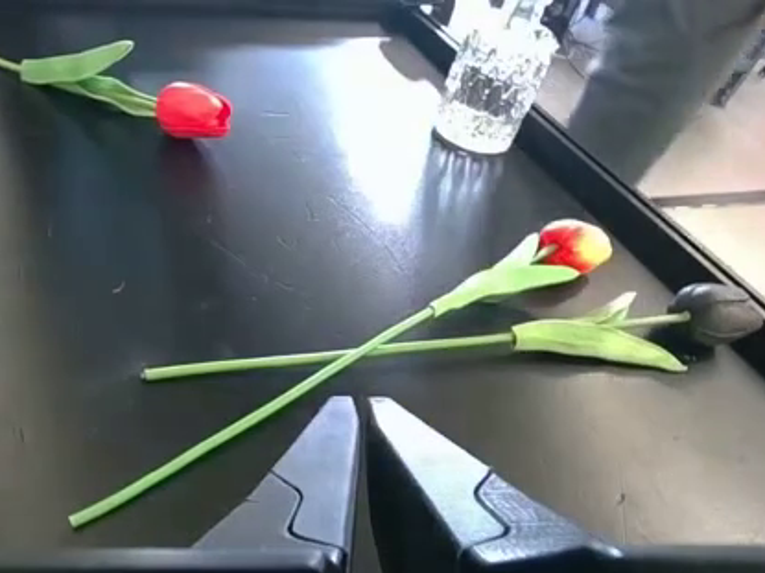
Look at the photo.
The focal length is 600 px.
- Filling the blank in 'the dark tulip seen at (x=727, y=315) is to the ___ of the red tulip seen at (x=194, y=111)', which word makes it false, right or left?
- left
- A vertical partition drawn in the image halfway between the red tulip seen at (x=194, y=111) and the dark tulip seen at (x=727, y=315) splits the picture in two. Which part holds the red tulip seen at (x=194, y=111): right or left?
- left
